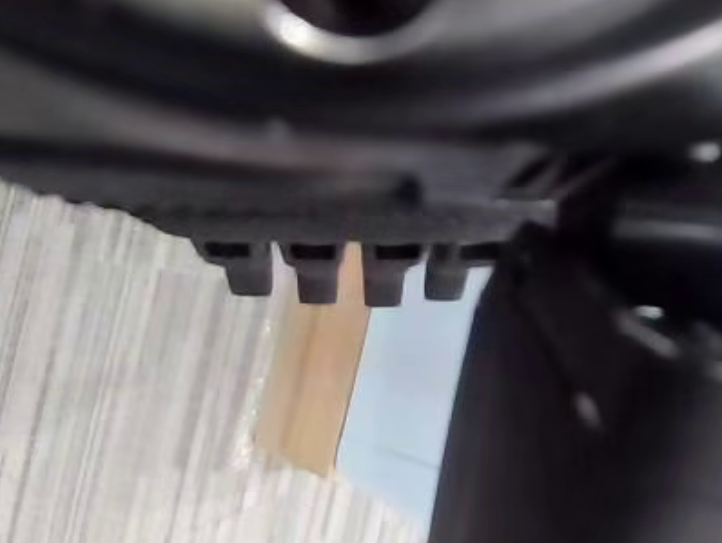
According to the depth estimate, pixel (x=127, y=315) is 896 mm from the camera.
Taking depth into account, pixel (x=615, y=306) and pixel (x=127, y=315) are 945 mm apart.
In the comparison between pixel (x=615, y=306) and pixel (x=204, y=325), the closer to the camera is pixel (x=615, y=306).
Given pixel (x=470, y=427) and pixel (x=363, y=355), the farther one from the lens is pixel (x=363, y=355).
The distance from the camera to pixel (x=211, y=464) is 1166 mm.
